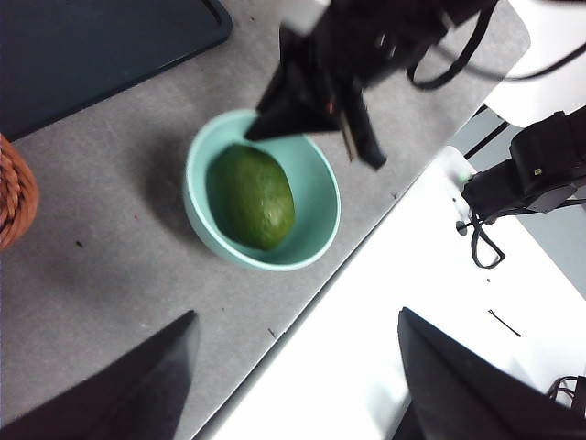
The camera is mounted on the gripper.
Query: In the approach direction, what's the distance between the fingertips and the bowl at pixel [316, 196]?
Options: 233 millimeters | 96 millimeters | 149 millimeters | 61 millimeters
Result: 233 millimeters
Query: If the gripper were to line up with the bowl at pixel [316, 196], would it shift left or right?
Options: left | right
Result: right
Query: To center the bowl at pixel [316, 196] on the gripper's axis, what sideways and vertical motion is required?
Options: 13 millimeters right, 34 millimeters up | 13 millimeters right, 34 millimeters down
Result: 13 millimeters right, 34 millimeters down
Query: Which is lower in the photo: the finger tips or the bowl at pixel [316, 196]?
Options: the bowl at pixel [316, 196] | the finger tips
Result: the finger tips
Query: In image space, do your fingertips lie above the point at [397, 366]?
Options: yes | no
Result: yes
